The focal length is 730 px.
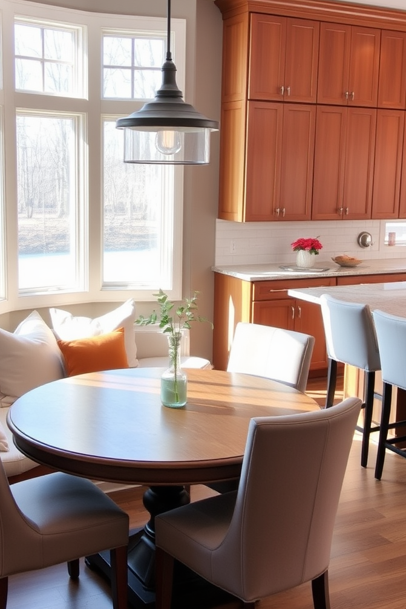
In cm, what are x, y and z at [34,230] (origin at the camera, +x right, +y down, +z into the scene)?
(-113, -50, 482)

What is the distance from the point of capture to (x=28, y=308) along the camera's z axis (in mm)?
4742

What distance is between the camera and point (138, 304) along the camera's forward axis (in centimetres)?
517

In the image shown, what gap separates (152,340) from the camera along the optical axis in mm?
4692

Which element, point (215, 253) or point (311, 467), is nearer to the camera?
point (311, 467)

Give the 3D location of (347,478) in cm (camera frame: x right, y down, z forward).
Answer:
(79, 95, 406)

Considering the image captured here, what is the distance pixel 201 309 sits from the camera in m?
5.63

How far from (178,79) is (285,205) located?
1.34m

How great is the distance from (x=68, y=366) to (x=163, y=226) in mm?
1572

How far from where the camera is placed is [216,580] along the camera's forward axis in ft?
7.63

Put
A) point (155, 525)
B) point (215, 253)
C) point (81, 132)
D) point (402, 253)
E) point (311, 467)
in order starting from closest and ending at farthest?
point (311, 467) < point (155, 525) < point (81, 132) < point (215, 253) < point (402, 253)

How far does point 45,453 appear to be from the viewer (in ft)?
7.95

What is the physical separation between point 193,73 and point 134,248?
1.31m

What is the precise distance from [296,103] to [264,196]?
0.78m

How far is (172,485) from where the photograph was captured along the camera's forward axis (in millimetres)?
2534

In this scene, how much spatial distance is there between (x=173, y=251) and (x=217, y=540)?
10.1ft

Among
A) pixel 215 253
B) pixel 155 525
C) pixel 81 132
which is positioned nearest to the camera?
pixel 155 525

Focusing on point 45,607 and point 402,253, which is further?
point 402,253

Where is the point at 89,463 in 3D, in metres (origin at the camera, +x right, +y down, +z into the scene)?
(-0.37, 0.51, 2.36)

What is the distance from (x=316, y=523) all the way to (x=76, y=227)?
3.19 metres

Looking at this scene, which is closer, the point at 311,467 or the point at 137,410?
the point at 311,467

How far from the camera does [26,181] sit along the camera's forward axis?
4.72 meters

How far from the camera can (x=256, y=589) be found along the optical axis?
2238 millimetres
